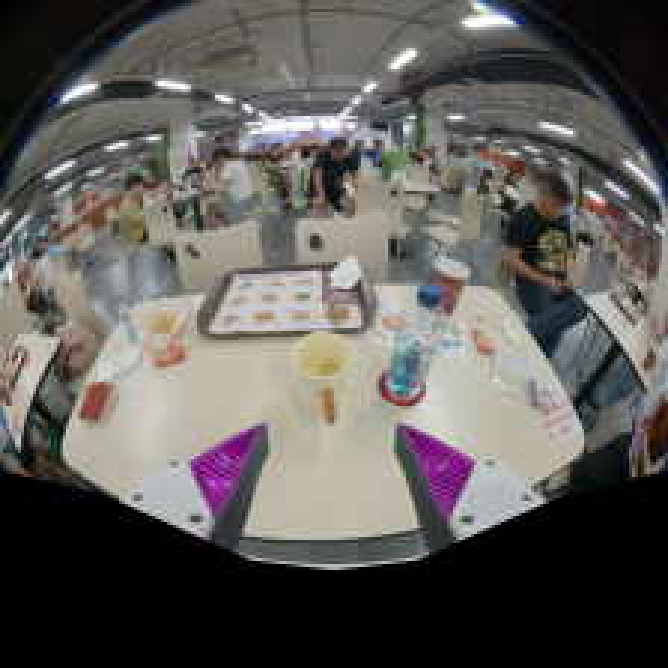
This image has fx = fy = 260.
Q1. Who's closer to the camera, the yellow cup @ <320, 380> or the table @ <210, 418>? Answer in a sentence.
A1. Pretty sure it's the yellow cup.

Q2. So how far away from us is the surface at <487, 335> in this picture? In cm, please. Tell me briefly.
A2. Around 56 cm.

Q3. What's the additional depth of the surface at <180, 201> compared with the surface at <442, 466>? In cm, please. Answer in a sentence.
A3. It's 194 cm farther away.

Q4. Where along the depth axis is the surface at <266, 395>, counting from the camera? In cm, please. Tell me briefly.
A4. Estimated at 44 cm.

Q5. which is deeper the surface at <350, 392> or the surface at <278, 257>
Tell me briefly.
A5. Probably the surface at <278, 257>.

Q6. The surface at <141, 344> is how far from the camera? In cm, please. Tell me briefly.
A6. 48 cm from the camera.

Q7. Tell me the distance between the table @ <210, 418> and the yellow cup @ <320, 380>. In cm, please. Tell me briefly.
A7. 22 cm

